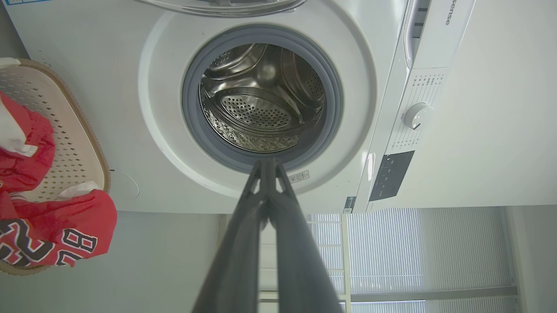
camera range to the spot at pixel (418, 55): 39 cm
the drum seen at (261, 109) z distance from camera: 52 cm
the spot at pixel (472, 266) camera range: 178 cm
